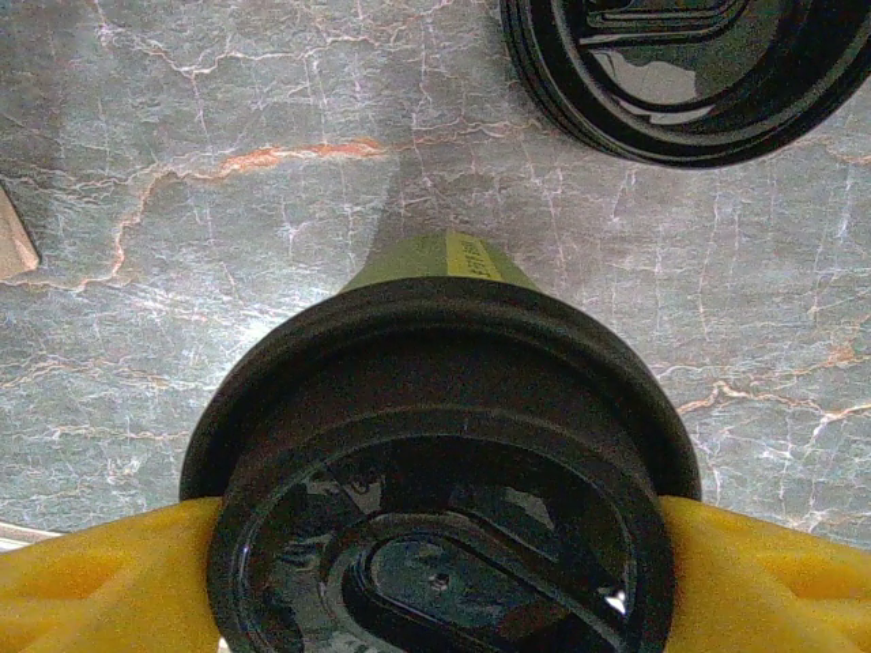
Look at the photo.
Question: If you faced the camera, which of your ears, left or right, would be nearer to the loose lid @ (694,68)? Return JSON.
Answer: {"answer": "left"}

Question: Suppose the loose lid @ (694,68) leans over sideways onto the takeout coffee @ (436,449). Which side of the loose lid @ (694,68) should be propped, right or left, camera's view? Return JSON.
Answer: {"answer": "left"}

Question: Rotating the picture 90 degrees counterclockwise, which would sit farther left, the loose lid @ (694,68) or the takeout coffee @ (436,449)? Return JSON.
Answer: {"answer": "the loose lid"}

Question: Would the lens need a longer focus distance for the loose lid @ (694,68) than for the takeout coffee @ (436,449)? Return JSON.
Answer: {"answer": "yes"}

